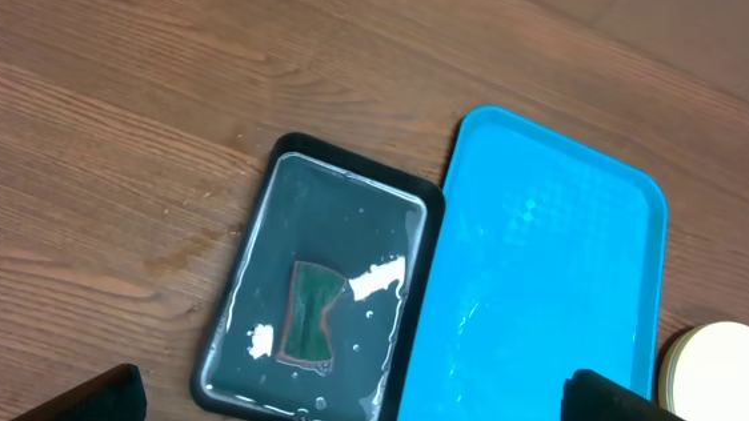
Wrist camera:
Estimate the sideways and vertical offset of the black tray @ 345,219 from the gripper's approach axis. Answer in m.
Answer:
Move 0.010m to the left and 0.113m down.
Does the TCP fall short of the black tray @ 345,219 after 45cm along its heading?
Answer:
no
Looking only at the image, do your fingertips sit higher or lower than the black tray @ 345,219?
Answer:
The fingertips are lower in the image.
